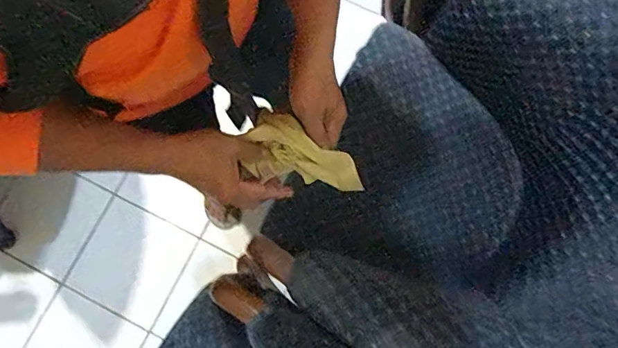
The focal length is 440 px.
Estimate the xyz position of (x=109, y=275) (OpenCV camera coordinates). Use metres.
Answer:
(-0.602, 0.306, 1.320)

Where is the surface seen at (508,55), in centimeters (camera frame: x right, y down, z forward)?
(35.5, -21.0, 78.1)

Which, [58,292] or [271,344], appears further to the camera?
[58,292]

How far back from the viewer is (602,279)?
62.8 centimetres

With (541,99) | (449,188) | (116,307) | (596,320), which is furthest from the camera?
(116,307)

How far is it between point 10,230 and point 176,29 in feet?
4.16

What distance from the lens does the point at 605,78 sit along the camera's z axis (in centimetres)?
67.7

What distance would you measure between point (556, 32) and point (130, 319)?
126.6 cm

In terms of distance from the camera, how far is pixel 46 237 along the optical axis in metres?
1.33

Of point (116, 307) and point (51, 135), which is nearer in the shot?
point (51, 135)

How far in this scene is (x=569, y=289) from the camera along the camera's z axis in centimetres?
65.2

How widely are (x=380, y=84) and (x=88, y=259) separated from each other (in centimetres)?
100.9

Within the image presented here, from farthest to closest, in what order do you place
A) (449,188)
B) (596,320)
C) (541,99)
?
(449,188) > (541,99) > (596,320)

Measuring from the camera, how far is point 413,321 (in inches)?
24.06

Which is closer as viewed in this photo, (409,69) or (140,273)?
(409,69)

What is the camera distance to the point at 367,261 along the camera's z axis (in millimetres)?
695

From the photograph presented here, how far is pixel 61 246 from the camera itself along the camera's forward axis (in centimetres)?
132.9

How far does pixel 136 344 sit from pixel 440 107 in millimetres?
1057

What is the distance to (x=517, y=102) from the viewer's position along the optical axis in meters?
0.83

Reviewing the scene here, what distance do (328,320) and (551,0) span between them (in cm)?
60.0

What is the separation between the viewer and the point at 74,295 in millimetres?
1311

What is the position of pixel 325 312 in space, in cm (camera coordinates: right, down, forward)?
(2.5, 20.1, 63.7)

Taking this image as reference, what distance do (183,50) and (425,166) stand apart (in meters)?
0.66
